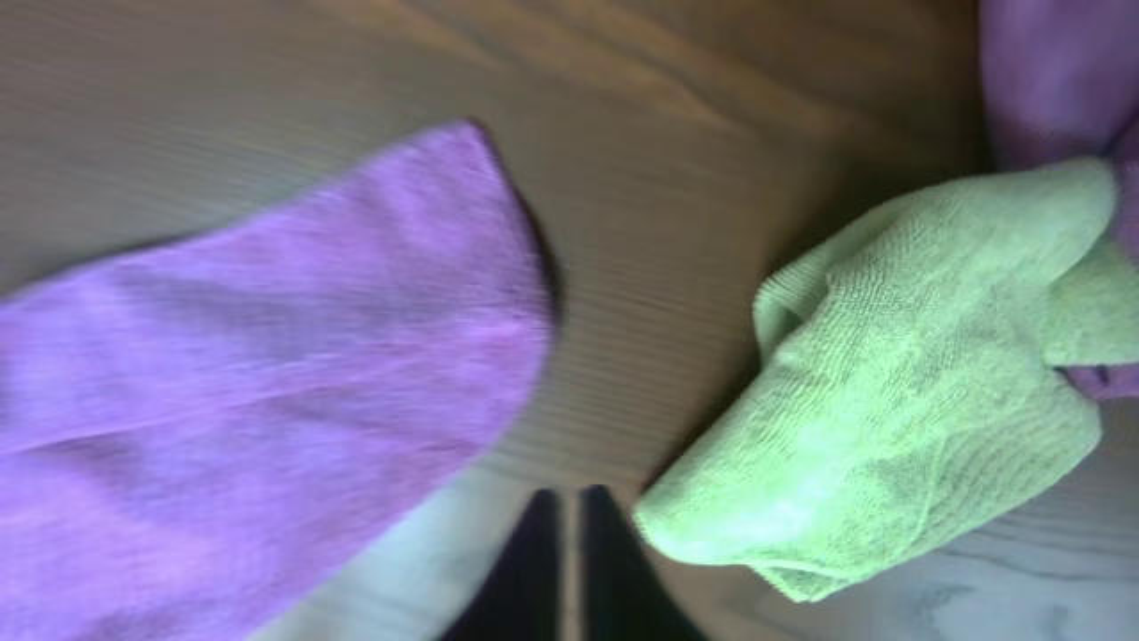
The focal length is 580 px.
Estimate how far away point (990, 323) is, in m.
0.198
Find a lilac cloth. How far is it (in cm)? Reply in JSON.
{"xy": [267, 373], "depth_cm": 24.4}
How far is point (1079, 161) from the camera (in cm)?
20.2
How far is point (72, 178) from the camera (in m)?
0.218
